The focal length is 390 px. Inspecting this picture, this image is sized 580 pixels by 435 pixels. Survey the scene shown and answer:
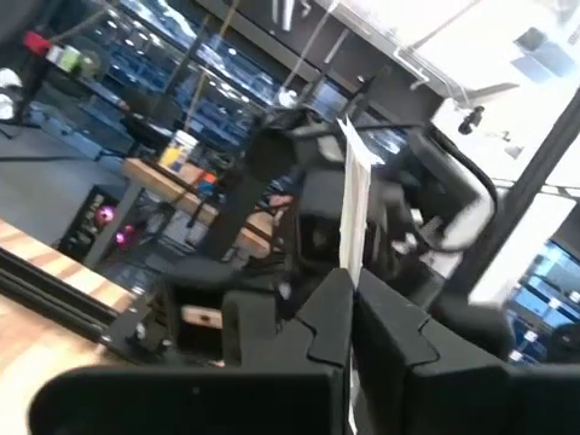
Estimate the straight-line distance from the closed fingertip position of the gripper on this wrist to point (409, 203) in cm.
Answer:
16.7

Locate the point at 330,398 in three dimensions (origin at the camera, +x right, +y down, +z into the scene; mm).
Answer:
(4, 16, 35)

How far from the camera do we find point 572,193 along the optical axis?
306.7 centimetres

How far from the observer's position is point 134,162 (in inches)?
73.19

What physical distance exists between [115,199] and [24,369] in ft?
6.64

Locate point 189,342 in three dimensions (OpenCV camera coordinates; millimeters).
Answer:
(-59, 74, 235)

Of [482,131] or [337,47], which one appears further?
[337,47]

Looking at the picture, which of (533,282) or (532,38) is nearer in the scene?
(532,38)

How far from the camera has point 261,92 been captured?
4406mm

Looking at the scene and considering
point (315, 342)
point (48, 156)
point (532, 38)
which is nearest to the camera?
point (315, 342)

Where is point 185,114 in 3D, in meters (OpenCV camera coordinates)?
(-1.114, -1.109, 4.286)

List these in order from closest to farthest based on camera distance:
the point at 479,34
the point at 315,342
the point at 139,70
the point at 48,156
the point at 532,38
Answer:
1. the point at 315,342
2. the point at 532,38
3. the point at 479,34
4. the point at 48,156
5. the point at 139,70

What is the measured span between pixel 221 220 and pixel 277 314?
14.67 inches

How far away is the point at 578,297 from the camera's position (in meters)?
4.28

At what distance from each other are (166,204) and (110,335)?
2.33 metres

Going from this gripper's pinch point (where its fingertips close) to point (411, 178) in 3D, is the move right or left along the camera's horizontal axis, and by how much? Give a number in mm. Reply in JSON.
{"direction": "right", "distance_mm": 64}

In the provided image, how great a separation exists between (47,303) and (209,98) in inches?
158.80

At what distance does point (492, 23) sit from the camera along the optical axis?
10.138 ft

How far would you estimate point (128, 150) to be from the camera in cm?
431.4

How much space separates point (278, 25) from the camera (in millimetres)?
4355

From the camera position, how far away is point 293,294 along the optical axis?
0.22 metres

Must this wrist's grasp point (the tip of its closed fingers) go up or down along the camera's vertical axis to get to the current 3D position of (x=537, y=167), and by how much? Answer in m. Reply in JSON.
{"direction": "up", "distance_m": 0.096}

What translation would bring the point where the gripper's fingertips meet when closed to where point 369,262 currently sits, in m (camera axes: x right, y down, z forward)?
(0.028, 0.006, 0.110)

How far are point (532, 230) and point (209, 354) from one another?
4594mm

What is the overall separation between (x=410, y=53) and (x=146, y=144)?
297.1cm

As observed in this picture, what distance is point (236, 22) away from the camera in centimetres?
432.0
